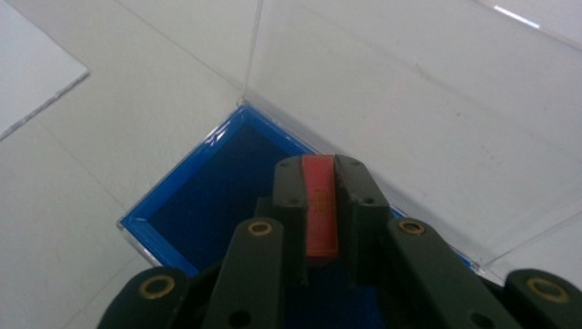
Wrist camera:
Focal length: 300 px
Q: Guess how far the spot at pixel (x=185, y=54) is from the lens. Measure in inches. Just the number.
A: 7.5
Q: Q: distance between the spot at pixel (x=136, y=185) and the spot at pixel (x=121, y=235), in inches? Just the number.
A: 1.0
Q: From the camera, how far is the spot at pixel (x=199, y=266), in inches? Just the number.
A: 4.9
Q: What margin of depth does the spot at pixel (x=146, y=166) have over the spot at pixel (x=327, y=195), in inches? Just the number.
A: 2.5
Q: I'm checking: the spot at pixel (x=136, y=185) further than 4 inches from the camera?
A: yes
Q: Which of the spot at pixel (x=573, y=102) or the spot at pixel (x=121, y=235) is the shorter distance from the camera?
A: spot at pixel (x=121, y=235)
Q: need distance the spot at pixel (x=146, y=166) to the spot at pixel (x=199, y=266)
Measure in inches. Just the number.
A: 2.7
